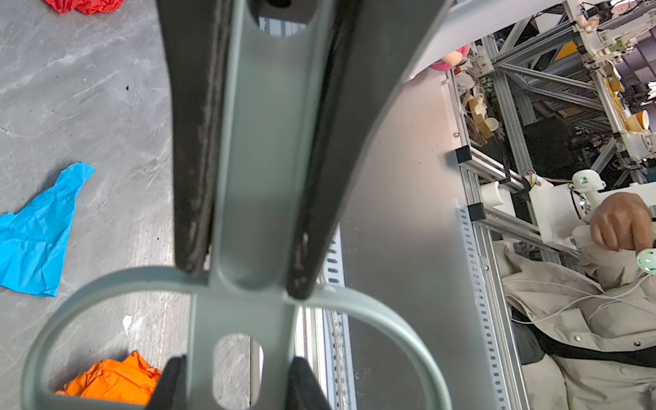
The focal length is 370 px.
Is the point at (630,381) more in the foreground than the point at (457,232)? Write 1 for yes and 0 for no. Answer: 0
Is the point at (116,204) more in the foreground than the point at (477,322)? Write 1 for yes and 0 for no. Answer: 1
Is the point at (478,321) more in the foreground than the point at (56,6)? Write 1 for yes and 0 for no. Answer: 0
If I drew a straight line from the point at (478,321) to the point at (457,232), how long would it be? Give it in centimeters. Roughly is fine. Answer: 14 cm.
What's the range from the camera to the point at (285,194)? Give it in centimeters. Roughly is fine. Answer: 8 cm.
